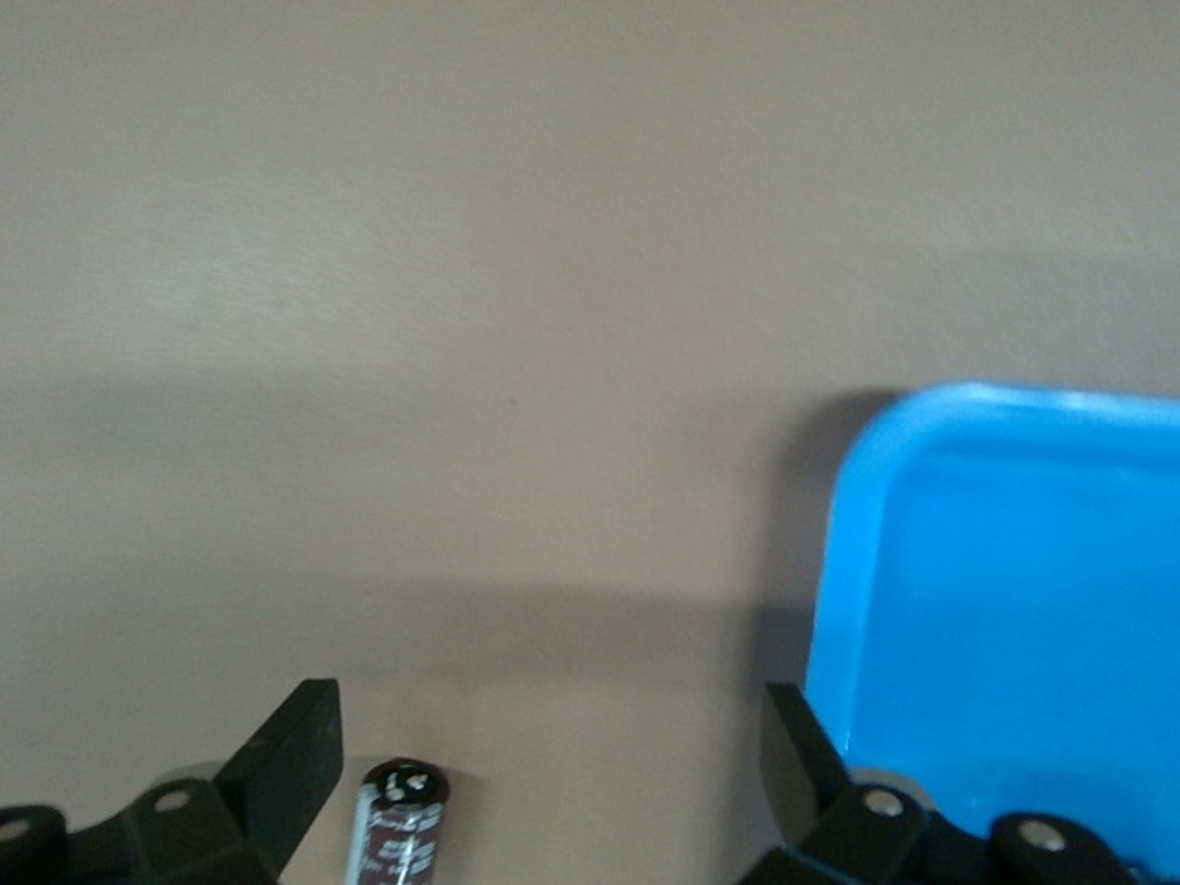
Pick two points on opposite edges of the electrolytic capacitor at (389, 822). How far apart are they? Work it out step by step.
Physical size ~ 2.9 cm
Edge pixels: (354, 817), (439, 831)
Size in pixels = sqrt((439 - 354)**2 + (831 - 817)**2) = 86 px
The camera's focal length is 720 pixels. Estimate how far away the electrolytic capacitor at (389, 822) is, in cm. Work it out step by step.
Distance = focal length * physical size / size in pixels = 720 * 2.9 / 86 = 24.3 cm
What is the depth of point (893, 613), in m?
0.238
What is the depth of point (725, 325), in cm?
23.1
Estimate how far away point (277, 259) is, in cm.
23.7
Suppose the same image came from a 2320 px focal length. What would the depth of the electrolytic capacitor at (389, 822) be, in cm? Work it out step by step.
Distance = focal length * physical size / size in pixels = 2320 * 2.9 / 86 = 78.2 cm
